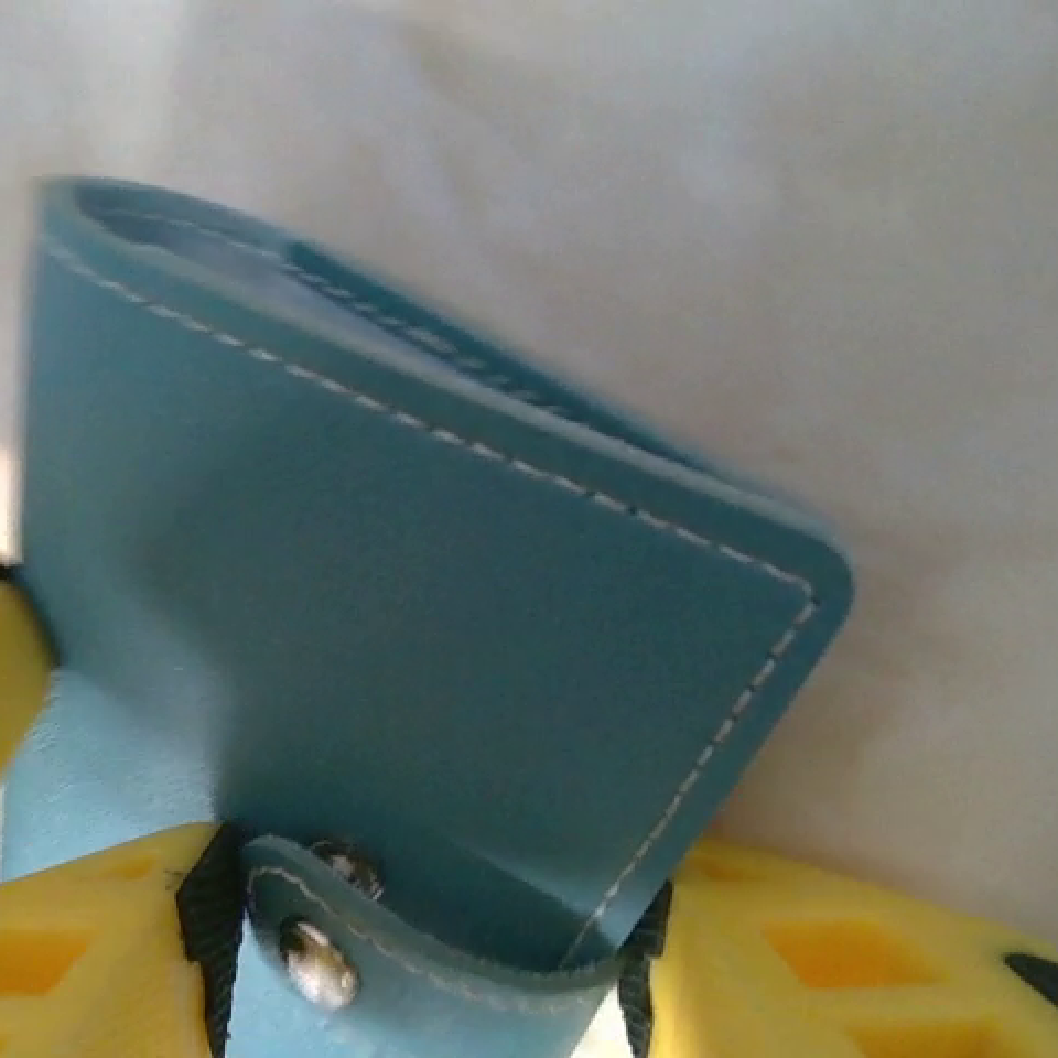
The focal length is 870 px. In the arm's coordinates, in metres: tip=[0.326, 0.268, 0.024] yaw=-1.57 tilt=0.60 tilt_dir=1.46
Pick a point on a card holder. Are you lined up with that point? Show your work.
Card holder: at (422, 596)
Where the gripper would land if lowered vertically: (427, 866)
Gap right in the picture ≈ 0.007 m
Gap up in the picture ≈ 0.039 m
Picture right, in the arm's axes = (cos(yaw), sin(yaw)) = (cos(-1.57), sin(-1.57)) = (0.001, -1.000)
Picture up, in the arm's axes = (-sin(yaw), cos(yaw)) = (1.000, 0.001)
Move = gap right × picture right + gap up × picture up = 0.007 × (0.001, -1.000) + 0.039 × (1.000, 0.001) = (0.039, -0.007) m
New position = tip + move = (0.326, 0.268) + (0.039, -0.007) = (0.365, 0.261) m
Length of the move = √(0.039² + (-0.007)²) = 0.040 m
Lined up (within 0.02 m)? 0.040 ≥ 0.02, so no
